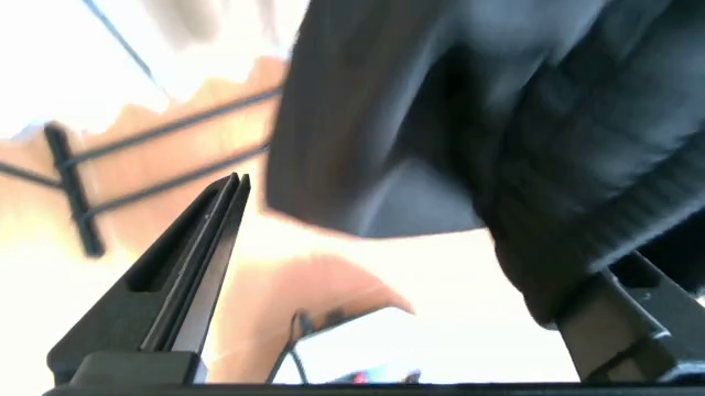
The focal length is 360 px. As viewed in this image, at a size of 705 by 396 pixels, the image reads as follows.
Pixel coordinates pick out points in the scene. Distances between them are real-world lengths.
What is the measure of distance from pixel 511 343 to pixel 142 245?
1.131 metres

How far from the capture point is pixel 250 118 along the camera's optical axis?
1.127m

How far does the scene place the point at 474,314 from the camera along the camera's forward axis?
1.100 meters

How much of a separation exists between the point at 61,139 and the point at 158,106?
28.1 centimetres

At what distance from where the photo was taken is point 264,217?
3.513 feet

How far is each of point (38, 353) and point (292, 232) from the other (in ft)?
2.391

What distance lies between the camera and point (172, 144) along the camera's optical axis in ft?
3.555

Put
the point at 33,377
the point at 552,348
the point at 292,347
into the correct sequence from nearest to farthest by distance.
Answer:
the point at 292,347 → the point at 33,377 → the point at 552,348

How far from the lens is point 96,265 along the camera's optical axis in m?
0.998

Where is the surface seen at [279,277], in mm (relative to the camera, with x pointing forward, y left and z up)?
(1052, 205, -237)

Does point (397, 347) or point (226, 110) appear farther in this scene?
point (226, 110)

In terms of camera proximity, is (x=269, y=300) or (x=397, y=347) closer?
(x=397, y=347)

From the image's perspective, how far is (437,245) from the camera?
44.24 inches

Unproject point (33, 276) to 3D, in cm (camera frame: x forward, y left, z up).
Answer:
(97.5, 86.2, -22.0)

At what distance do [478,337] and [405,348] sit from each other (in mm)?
386

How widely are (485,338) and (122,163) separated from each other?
120.3 centimetres

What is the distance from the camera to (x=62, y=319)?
962 millimetres

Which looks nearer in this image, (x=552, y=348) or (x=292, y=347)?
(x=292, y=347)

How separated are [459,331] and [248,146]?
85.6cm

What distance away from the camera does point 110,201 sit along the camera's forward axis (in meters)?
1.030

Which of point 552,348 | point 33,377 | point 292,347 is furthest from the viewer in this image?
point 552,348

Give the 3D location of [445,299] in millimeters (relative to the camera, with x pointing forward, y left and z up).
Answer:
(1098, -292, -315)

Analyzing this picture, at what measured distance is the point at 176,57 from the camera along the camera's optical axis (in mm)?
966
